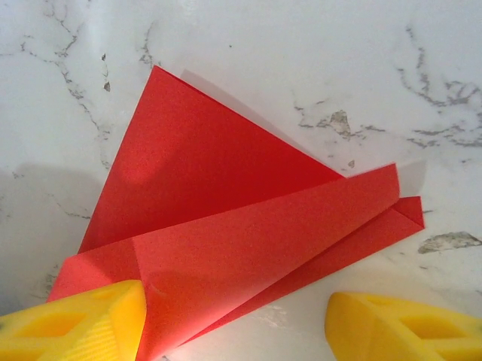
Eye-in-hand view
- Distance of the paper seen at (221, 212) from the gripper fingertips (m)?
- It's 0.028 metres.
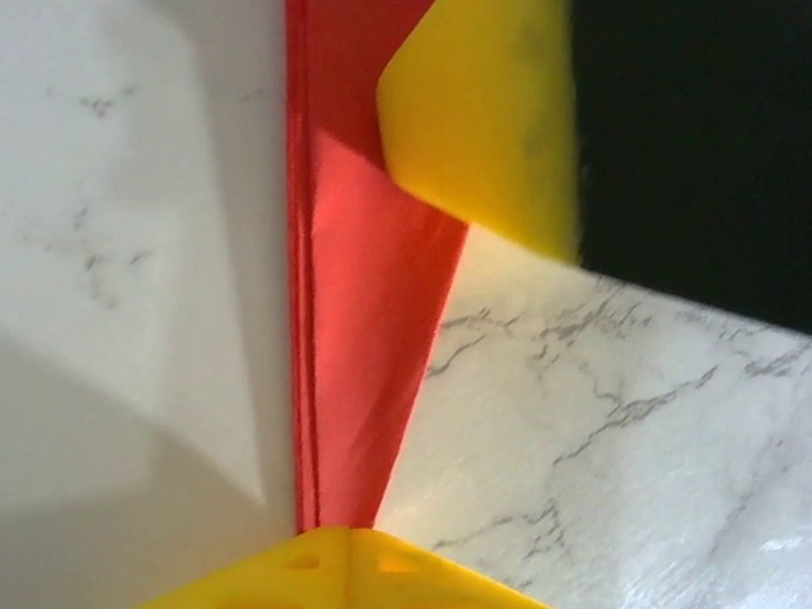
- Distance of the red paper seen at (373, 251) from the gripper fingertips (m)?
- It's 0.048 metres.
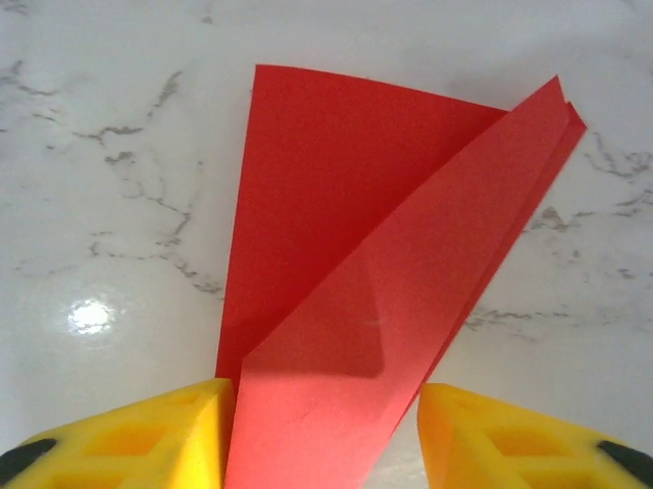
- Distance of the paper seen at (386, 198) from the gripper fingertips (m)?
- It's 0.052 metres.
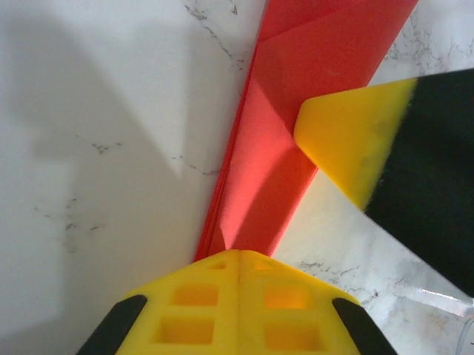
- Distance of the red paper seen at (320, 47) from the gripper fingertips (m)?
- It's 0.087 metres.
